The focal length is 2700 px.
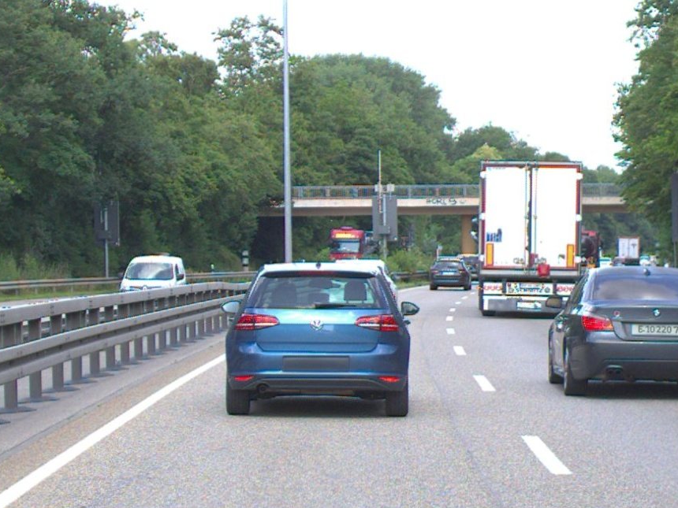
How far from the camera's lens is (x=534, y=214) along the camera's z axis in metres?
68.0

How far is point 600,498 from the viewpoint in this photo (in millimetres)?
17151

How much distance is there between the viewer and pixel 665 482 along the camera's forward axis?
18.5 meters

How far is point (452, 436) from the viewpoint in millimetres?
22734

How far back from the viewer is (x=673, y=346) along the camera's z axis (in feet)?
92.0

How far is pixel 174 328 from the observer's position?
39.2 m

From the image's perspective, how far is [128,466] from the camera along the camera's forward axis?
19205mm

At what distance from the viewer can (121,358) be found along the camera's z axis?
3490cm

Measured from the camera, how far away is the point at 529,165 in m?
67.8
